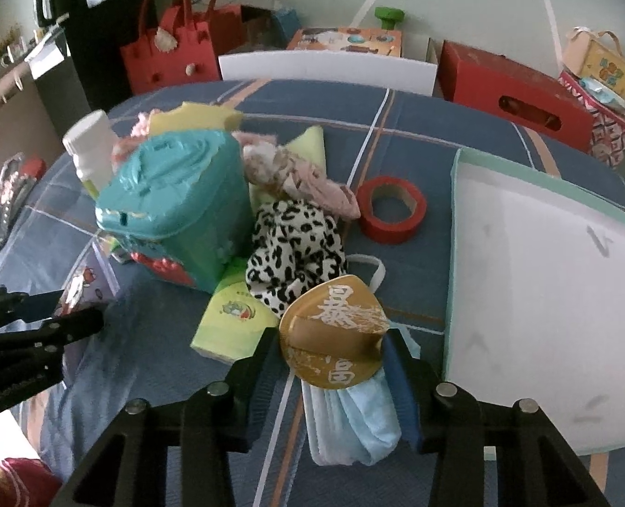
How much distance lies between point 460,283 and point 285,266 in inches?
4.65

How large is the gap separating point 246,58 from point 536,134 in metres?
0.517

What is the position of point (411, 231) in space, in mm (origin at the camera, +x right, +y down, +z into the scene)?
(70, -15, 192)

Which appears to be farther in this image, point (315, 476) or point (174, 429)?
point (315, 476)

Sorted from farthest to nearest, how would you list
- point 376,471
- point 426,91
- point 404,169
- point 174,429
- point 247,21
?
point 247,21, point 426,91, point 404,169, point 376,471, point 174,429

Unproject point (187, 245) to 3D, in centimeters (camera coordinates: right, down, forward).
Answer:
(-6.3, -0.4, 13.5)

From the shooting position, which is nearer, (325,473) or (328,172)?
(325,473)

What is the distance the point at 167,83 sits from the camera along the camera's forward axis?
0.516 meters

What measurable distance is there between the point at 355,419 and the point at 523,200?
0.796 ft

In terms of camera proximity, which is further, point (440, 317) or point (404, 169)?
point (404, 169)

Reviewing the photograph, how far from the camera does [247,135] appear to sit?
20.1cm

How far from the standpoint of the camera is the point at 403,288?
17.7 centimetres

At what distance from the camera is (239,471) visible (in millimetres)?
117

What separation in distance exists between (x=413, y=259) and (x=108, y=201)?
0.644 ft

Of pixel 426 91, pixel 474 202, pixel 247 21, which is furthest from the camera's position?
pixel 247 21

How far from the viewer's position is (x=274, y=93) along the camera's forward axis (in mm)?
367

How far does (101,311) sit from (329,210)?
176mm

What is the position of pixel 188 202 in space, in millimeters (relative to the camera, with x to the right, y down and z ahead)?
(-58, -24, 124)

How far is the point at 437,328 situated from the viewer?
15.9 cm

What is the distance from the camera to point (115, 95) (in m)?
0.509

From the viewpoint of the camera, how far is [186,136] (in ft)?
0.495

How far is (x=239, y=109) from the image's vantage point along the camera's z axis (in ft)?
1.113

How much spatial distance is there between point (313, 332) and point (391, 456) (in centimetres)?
8.5
